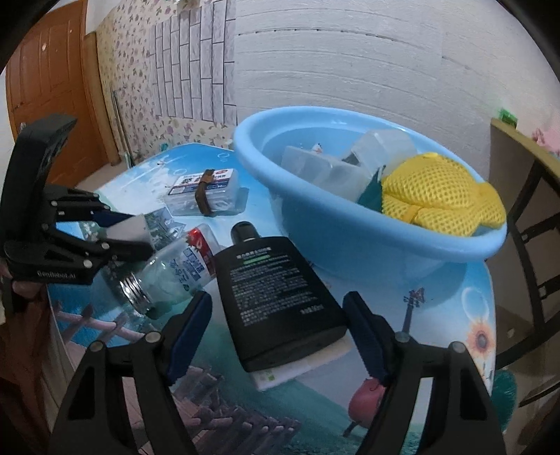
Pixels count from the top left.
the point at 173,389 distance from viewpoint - 10.1 cm
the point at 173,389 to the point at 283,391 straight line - 7.2 cm
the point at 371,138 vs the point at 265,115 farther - the point at 265,115
